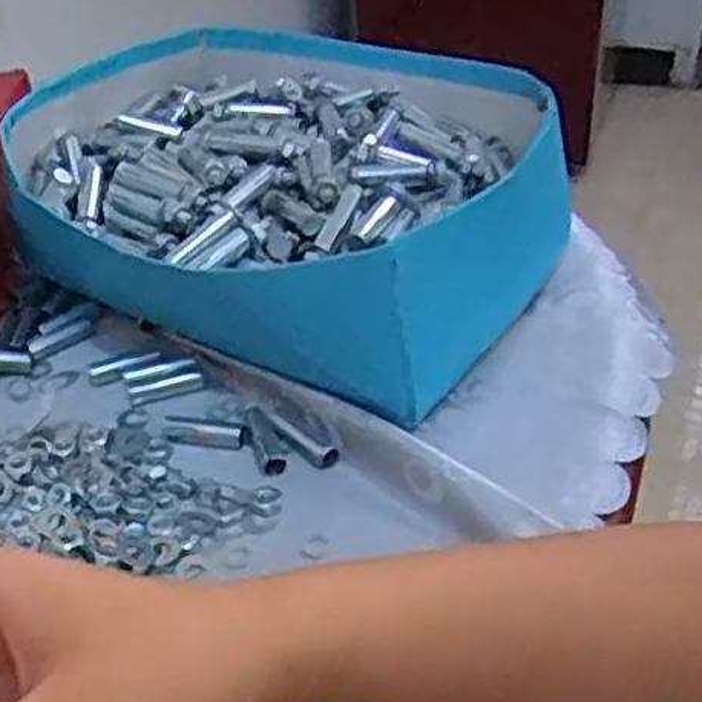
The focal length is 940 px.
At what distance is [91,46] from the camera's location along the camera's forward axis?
1.51 m

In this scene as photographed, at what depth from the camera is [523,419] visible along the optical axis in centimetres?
45.1

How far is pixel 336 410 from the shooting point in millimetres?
437

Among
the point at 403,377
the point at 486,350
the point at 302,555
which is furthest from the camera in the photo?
the point at 486,350

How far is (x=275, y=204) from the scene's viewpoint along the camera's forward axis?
49.2 cm

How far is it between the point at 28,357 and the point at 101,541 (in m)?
0.15

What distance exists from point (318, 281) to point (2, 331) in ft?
0.70

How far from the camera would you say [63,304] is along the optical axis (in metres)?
0.53

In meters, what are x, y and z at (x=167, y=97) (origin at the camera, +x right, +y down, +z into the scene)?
(-0.122, -0.169, 0.621)

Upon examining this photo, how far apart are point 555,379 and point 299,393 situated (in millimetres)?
130

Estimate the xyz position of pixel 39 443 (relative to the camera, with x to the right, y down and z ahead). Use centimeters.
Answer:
(-15.2, 4.5, 44.4)

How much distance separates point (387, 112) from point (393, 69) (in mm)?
47

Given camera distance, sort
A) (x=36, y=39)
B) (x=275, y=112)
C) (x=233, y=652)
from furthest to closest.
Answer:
(x=36, y=39) > (x=275, y=112) > (x=233, y=652)

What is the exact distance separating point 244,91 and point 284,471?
0.29 metres

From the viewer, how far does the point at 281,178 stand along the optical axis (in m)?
0.50

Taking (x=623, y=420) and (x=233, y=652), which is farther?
(x=623, y=420)

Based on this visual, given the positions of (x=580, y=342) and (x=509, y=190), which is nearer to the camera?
(x=509, y=190)

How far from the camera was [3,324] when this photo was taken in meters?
0.51

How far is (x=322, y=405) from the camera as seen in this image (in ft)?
1.44

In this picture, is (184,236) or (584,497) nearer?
(584,497)

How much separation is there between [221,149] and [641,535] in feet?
1.00

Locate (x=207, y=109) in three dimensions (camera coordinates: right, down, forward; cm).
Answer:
(-9.0, -15.2, 58.8)

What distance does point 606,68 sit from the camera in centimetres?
262.6
